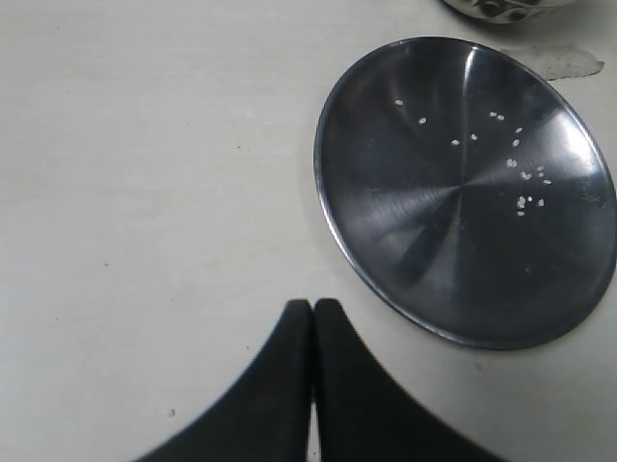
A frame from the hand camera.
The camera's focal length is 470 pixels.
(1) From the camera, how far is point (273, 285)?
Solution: 0.250 m
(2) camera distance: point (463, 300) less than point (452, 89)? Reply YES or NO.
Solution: YES
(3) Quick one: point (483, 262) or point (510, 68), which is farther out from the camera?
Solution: Point (510, 68)
